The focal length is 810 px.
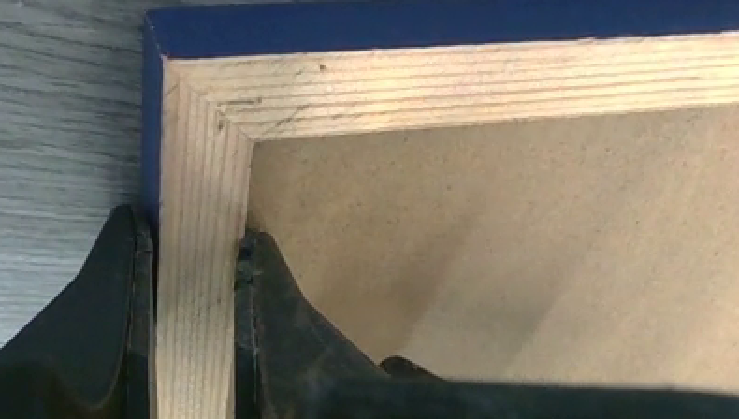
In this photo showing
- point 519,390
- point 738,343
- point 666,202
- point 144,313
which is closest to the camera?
point 519,390

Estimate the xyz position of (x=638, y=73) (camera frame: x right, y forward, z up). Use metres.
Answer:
(0.047, 0.152, 0.024)

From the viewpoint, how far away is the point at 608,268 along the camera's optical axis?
201 mm

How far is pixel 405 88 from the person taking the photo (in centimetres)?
13.3

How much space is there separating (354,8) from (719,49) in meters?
0.068

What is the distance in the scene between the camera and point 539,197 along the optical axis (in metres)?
0.179

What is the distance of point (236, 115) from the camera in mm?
123

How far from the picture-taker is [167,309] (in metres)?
0.144

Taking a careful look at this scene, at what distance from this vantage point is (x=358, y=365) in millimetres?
87

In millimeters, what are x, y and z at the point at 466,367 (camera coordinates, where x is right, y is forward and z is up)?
(22, 207, -38)

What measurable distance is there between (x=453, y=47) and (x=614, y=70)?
34 millimetres

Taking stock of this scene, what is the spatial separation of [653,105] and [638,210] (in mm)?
40

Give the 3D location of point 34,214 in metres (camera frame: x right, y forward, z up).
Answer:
(-0.060, 0.138, -0.001)

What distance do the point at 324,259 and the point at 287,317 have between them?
69 millimetres

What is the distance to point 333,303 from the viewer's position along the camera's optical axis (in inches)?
6.95

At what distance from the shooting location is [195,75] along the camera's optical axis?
0.381 feet

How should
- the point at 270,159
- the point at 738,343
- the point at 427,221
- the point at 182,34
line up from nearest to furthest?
1. the point at 182,34
2. the point at 270,159
3. the point at 427,221
4. the point at 738,343

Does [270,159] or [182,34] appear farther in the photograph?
[270,159]

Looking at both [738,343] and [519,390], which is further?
[738,343]

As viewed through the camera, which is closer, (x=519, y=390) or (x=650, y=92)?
(x=519, y=390)

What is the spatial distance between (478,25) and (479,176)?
39 mm

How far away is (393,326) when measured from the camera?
18.7 centimetres

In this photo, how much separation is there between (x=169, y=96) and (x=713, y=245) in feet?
0.483
